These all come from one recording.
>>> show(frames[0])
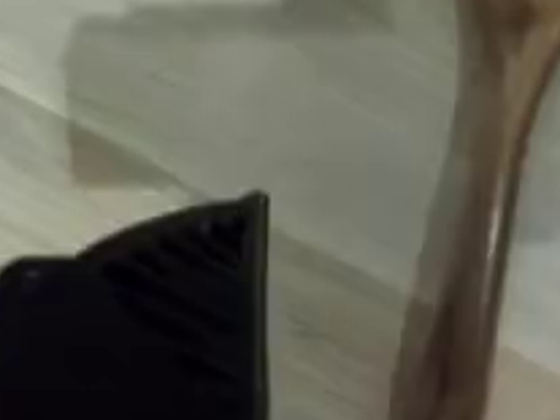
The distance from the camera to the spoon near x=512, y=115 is 268 millimetres.
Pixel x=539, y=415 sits 324 millimetres from the camera.
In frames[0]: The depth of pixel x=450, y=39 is 276 millimetres.
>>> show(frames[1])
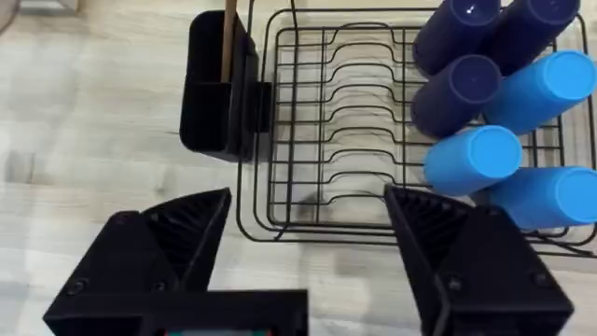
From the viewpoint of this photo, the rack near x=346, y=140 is 464 millimetres away.
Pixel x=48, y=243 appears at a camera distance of 478 millimetres.
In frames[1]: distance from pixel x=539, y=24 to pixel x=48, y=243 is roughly 660 millimetres
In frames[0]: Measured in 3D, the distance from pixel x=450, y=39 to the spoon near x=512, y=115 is 28 millimetres.
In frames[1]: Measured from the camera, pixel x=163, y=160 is 482 millimetres away.
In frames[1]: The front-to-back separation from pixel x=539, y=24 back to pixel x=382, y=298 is 90 millimetres.
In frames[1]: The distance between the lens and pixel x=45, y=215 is 485 millimetres.
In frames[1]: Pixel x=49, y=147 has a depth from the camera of 500 millimetres.
